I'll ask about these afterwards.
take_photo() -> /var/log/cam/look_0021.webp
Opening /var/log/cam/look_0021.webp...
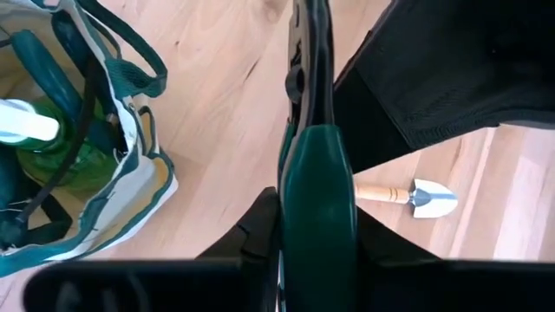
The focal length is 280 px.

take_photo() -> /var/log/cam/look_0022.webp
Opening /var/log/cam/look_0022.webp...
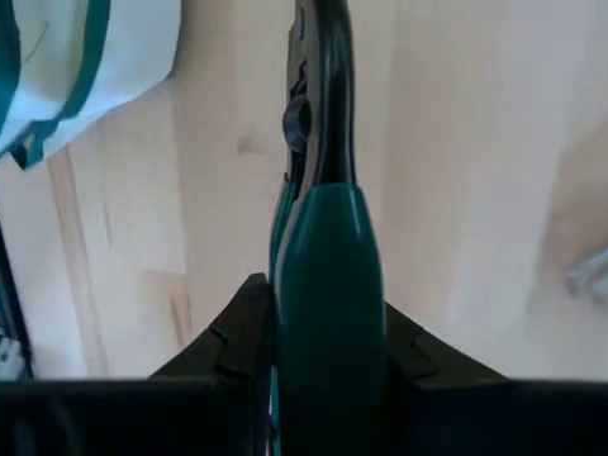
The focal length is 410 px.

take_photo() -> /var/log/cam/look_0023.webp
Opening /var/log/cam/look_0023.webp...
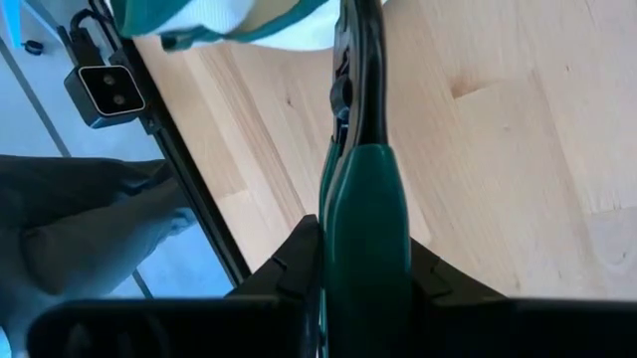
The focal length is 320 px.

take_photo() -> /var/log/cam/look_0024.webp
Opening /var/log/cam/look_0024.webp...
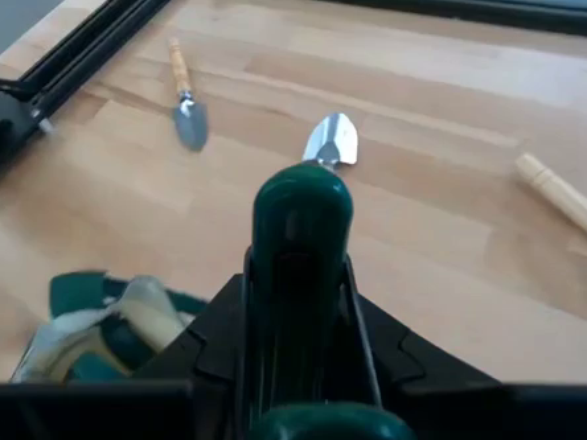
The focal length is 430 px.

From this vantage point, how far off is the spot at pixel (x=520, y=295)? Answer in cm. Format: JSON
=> {"estimate_cm": 30.8}
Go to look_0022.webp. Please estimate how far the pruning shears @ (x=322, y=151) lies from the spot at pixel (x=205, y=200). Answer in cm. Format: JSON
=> {"estimate_cm": 22.3}
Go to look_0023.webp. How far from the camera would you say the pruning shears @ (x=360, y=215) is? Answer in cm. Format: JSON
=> {"estimate_cm": 6.7}
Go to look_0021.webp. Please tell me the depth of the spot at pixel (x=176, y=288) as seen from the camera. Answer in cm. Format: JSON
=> {"estimate_cm": 3.4}
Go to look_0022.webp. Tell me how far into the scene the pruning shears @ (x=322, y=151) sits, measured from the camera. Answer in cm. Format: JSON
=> {"estimate_cm": 7.2}
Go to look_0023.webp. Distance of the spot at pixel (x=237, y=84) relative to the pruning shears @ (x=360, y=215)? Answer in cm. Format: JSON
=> {"estimate_cm": 22.7}
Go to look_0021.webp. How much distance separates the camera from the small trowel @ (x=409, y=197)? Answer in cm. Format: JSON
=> {"estimate_cm": 34.0}
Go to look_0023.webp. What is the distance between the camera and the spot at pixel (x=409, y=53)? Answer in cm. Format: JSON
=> {"estimate_cm": 20.7}
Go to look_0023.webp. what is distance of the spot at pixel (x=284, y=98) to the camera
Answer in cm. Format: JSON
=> {"estimate_cm": 25.2}
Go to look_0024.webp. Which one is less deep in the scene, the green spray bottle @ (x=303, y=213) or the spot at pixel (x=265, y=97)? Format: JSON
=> {"estimate": "green spray bottle @ (x=303, y=213)"}
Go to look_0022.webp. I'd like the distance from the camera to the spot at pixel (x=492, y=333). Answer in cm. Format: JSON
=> {"estimate_cm": 27.2}
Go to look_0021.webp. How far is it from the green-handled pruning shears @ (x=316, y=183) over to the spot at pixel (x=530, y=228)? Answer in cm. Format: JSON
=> {"estimate_cm": 45.6}
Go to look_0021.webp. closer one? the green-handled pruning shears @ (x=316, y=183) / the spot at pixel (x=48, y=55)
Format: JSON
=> {"estimate": "green-handled pruning shears @ (x=316, y=183)"}
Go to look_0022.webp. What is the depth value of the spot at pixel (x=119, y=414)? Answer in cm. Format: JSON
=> {"estimate_cm": 3.3}
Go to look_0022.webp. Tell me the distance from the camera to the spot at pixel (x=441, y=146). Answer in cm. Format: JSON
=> {"estimate_cm": 24.0}
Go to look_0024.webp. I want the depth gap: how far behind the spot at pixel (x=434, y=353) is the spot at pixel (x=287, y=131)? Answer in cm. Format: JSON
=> {"estimate_cm": 35.0}
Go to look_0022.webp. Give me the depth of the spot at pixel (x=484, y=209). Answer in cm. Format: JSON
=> {"estimate_cm": 24.7}
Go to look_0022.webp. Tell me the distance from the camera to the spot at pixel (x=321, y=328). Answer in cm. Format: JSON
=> {"estimate_cm": 6.8}
